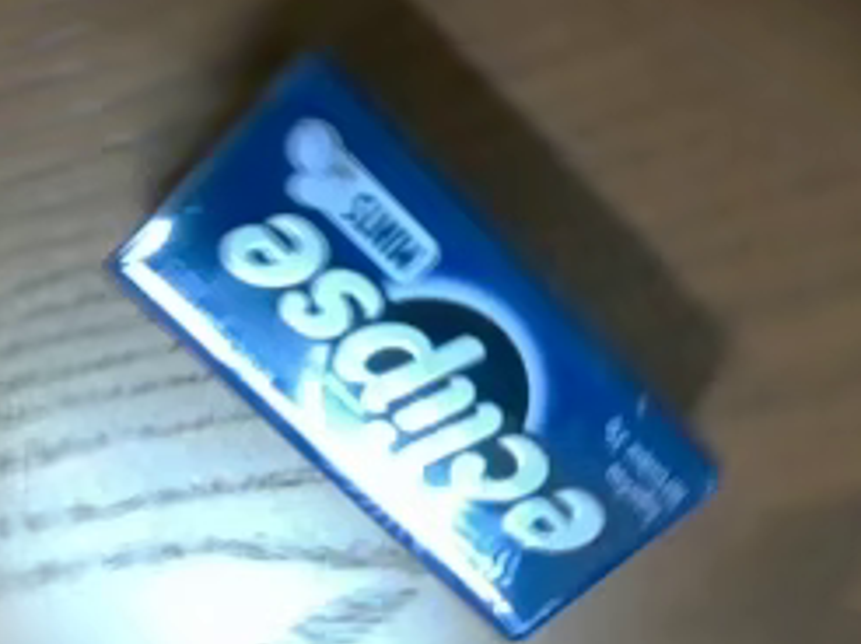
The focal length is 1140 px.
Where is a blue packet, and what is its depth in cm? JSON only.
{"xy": [313, 257], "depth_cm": 13.8}
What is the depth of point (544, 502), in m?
0.15
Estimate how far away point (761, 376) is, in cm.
16.3
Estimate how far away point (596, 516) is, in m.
0.15
